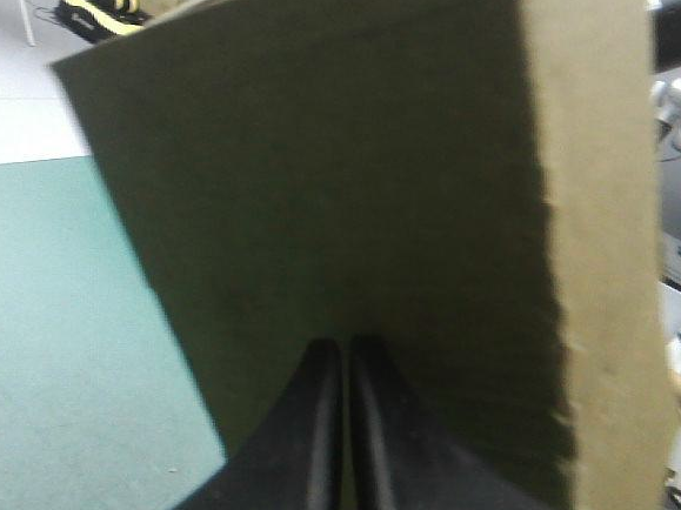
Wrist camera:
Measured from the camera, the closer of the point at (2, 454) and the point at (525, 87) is the point at (525, 87).
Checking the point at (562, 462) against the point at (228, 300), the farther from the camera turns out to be the point at (228, 300).
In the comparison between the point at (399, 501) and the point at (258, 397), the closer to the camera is the point at (399, 501).
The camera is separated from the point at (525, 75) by 8.2 cm.
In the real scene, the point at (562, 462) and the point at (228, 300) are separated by 8.1 cm, point to point.
